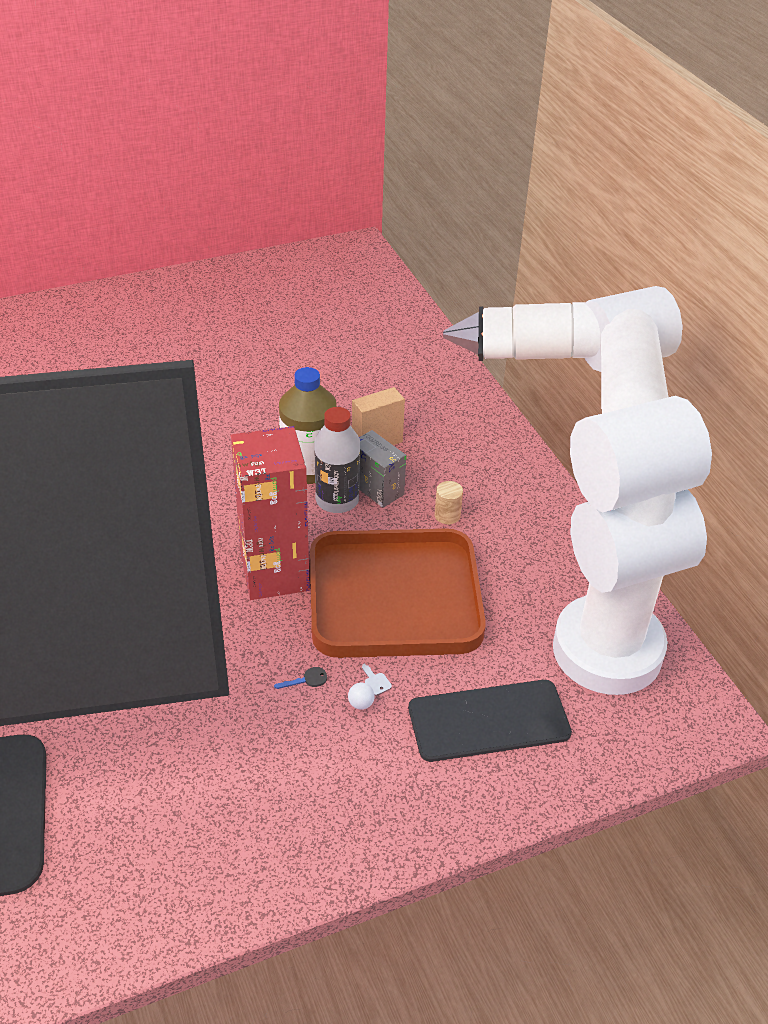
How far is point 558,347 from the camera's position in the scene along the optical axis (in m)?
1.433

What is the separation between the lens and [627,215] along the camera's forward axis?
1.717m

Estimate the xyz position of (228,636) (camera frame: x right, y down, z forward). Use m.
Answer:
(-0.170, 0.136, 1.252)

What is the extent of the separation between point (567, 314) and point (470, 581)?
36.7cm

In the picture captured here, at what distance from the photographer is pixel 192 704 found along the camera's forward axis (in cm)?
118.6

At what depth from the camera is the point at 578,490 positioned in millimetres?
1437

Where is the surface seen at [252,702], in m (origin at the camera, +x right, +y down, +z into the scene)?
(-0.137, 0.198, 1.190)

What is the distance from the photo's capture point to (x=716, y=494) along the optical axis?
1.685m

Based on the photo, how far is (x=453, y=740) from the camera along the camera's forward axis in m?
1.153

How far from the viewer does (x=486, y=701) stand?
1189 millimetres

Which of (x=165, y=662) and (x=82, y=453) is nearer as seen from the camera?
(x=82, y=453)

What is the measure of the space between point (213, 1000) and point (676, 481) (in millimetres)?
1080

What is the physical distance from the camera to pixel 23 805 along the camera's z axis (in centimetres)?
108.4

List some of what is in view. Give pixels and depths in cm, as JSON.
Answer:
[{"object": "box", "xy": [272, 511], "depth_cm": 120.3}, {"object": "cylinder", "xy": [448, 502], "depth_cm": 136.1}]

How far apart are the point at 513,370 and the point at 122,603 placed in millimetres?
1428

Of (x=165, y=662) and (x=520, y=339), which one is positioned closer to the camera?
(x=165, y=662)

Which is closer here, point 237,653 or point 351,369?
point 237,653

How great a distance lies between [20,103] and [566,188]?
0.850 meters
